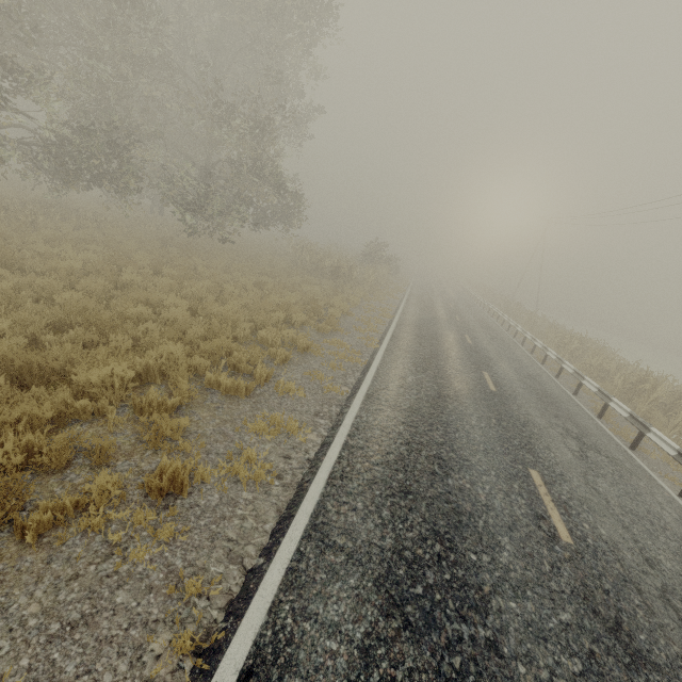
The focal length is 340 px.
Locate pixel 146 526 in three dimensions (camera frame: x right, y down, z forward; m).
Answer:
(-2.10, 2.01, 3.68)

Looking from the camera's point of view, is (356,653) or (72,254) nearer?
(356,653)

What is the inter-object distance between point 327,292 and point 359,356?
8.26 meters

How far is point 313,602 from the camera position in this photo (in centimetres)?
326

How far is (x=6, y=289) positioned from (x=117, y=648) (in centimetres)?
771

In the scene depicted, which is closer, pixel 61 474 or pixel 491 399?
pixel 61 474

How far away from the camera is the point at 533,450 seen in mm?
7402

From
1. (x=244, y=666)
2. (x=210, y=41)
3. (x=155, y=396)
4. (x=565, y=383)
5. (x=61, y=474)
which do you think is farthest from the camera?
(x=210, y=41)

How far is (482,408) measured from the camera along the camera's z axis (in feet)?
28.9

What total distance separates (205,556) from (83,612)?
1.02 meters

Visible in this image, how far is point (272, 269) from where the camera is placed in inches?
762

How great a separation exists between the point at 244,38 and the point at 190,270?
1703cm

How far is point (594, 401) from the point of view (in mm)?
13562

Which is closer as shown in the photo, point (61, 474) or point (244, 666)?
point (244, 666)

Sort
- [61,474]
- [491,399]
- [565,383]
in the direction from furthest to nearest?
[565,383], [491,399], [61,474]

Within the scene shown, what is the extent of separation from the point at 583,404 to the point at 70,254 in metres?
18.4

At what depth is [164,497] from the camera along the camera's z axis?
13.4ft

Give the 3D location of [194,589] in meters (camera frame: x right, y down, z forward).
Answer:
(-1.35, 2.30, 3.15)

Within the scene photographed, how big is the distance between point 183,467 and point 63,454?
1.36 meters

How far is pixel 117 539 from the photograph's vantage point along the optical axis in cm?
344

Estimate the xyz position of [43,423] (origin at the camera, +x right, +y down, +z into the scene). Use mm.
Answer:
(-3709, 1028, 4246)

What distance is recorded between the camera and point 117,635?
9.08 ft

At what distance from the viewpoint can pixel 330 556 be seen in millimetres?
3756
